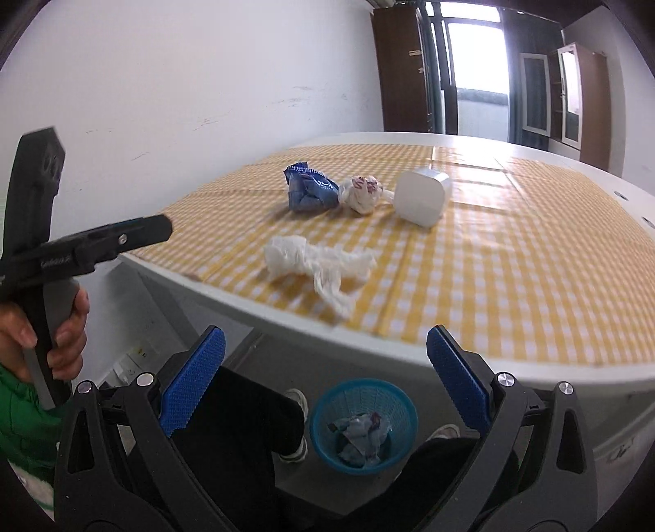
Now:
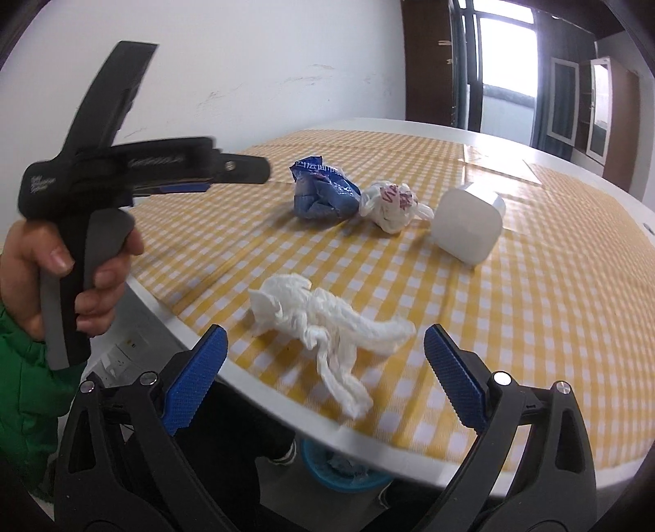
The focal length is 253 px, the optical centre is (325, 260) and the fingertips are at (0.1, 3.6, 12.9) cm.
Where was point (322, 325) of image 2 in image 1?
[316, 260]
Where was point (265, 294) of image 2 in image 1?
[275, 246]
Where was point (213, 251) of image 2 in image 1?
[228, 239]
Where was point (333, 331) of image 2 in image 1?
[323, 267]
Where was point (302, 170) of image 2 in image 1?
[292, 172]
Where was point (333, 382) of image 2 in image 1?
[326, 293]
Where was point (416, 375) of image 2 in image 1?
[386, 292]
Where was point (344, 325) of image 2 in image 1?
[330, 257]
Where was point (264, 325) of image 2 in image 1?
[275, 273]
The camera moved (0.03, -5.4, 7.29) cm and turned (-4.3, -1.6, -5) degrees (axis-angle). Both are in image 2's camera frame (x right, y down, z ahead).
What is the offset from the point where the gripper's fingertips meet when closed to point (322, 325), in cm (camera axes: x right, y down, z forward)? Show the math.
Same point in image 1: (316, 260)
Lens distortion: small
Without the rotation = (316, 260) rotated by (4.3, 1.6, 5) degrees = (324, 241)
Shift in y = 241 - 325 = -84 px
Pixels from centre = 241 - 260 = -19 px
Depth = (focal length · move down - pixels from centre · move ahead) / shift = (253 · (-5.4) - (-19) · 7.29) / (-84) = (-1366.2 - (-138.51)) / (-84) = -1227.69 / (-84) = 14.6 cm
Right of the camera ≈ -0.2 cm
Down from the camera ≈ 3.9 cm
From the fingertips = (right, down, depth) - fingertips = (-0.2, 3.9, 14.6) - (0.1, 3.6, 12.9) = (-0.3, 0.3, 1.7) cm
Would closing now pinch that exact spot? no
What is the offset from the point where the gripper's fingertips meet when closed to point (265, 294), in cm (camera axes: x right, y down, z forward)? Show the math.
Same point in image 1: (275, 246)
Lens distortion: small
Without the rotation = (275, 246) rotated by (4.3, 1.6, 5) degrees = (284, 223)
Shift in y = 223 - 294 = -71 px
Pixels from centre = 223 - 260 = -37 px
Depth = (focal length · move down - pixels from centre · move ahead) / shift = (253 · (-5.4) - (-37) · 7.29) / (-71) = (-1366.2 - (-269.73)) / (-71) = -1096.47 / (-71) = 15.4 cm
Right of the camera = (x - centre x) · depth / focal length = (265 - 325) · 15.4 / 253 = -3.7 cm
Down from the camera = (y - centre y) · depth / focal length = (294 - 260) · 15.4 / 253 = 2.1 cm
From the fingertips = (right, down, depth) - fingertips = (-3.7, 2.1, 15.4) - (0.1, 3.6, 12.9) = (-3.8, -1.5, 2.5) cm
Would closing now pinch that exact spot? no
